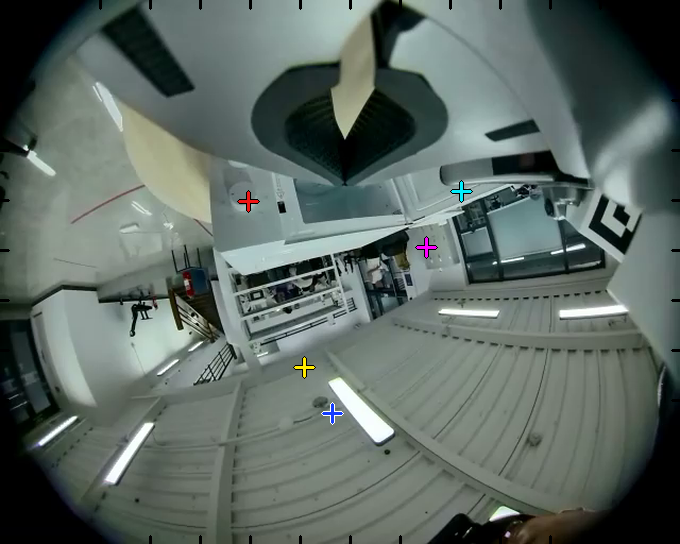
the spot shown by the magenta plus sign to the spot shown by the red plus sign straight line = 4.85 metres
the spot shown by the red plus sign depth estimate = 0.19 metres
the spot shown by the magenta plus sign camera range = 4.32 metres
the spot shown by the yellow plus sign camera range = 2.98 metres
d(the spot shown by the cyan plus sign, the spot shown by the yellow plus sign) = 3.71 metres
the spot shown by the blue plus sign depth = 1.66 metres
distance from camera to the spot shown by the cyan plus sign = 0.29 metres
